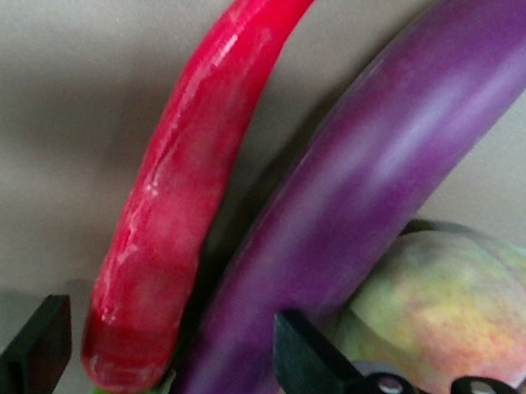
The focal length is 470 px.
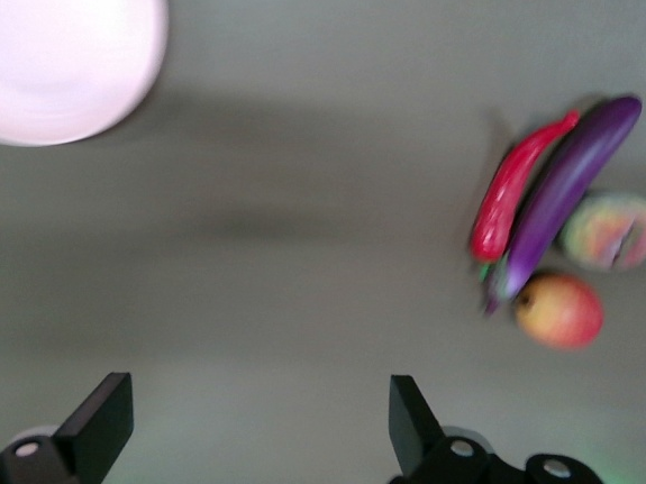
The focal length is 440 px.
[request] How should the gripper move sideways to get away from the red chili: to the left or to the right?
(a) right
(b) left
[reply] (b)
